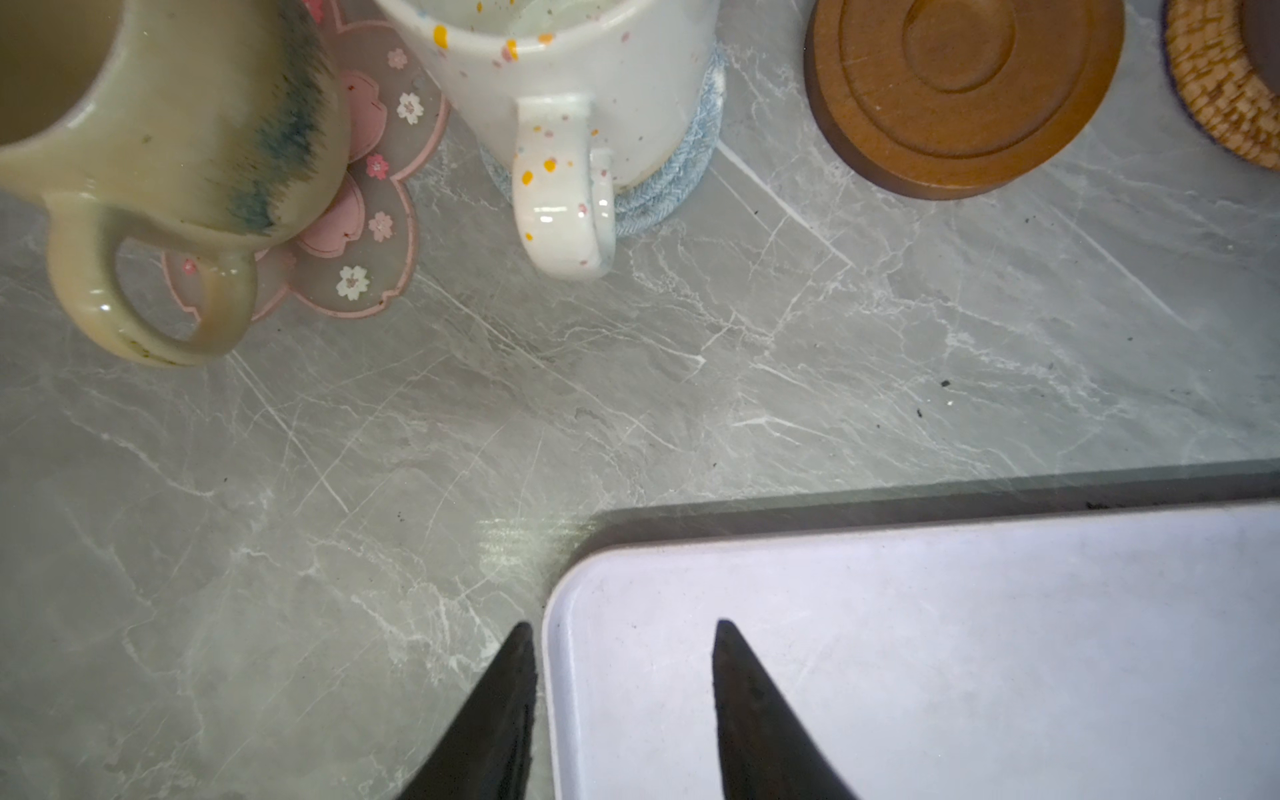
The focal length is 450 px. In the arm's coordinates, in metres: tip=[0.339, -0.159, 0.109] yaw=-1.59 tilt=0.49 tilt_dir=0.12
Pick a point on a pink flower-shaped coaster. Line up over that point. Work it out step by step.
Pink flower-shaped coaster: at (344, 265)
Spot straight below the gripper: (636, 525)
Offset right in the image ≈ -0.128 m
Offset up in the image ≈ 0.106 m
Image right, in the arm's axes = (cos(yaw), sin(yaw)) = (cos(-1.59), sin(-1.59)) = (-0.019, -1.000)
Image up, in the arm's axes = (-sin(yaw), cos(yaw)) = (1.000, -0.019)
Move = offset right * image right + offset up * image up = -0.128 * (-0.019, -1.000) + 0.106 * (1.000, -0.019) = (0.108, 0.126) m
Target = tip + move = (0.339, -0.159) + (0.108, 0.126) = (0.447, -0.033) m
Distance to move = sqrt(0.108^2 + 0.126^2) = 0.166 m
Already lined up (within 0.02 m)? 0.166 >= 0.02, so no
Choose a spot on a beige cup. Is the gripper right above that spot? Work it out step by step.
Beige cup: at (175, 129)
Spot straight below the gripper: (636, 525)
Offset right in the image ≈ -0.119 m
Offset up in the image ≈ 0.118 m
Image right, in the arm's axes = (cos(yaw), sin(yaw)) = (cos(-1.59), sin(-1.59)) = (-0.019, -1.000)
Image up, in the arm's axes = (-sin(yaw), cos(yaw)) = (1.000, -0.019)
Move = offset right * image right + offset up * image up = -0.119 * (-0.019, -1.000) + 0.118 * (1.000, -0.019) = (0.120, 0.117) m
Target = tip + move = (0.339, -0.159) + (0.120, 0.117) = (0.459, -0.042) m
Distance to move = sqrt(0.120^2 + 0.117^2) = 0.168 m
Lined up (within 0.02 m)? 0.168 >= 0.02, so no
